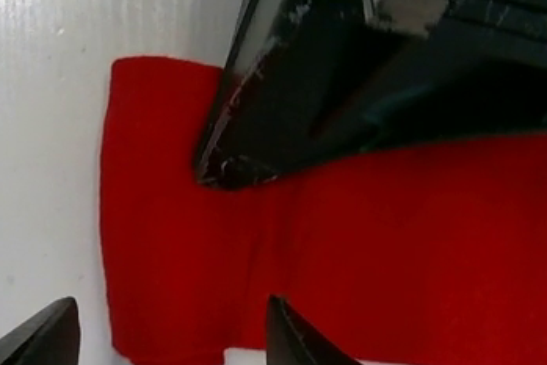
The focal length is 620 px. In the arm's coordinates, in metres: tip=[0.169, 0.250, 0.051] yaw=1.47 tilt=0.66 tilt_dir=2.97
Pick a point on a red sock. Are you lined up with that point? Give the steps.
Red sock: at (497, 256)
Going straight down, the gripper lands at: (168, 275)
Offset right in the image ≈ 0.100 m
Offset up in the image ≈ 0.004 m
Image right, in the arm's axes = (cos(yaw), sin(yaw)) = (cos(1.47), sin(1.47)) = (0.101, 0.995)
Image up, in the arm's axes = (-sin(yaw), cos(yaw)) = (-0.995, 0.101)
Move = offset right * image right + offset up * image up = 0.100 * (0.101, 0.995) + 0.004 * (-0.995, 0.101) = (0.006, 0.100) m
Goal = tip + move = (0.169, 0.250) + (0.006, 0.100) = (0.175, 0.350) m
Length of the move = sqrt(0.006^2 + 0.100^2) = 0.100 m
Lined up (within 0.02 m)? 0.100 >= 0.02, so no
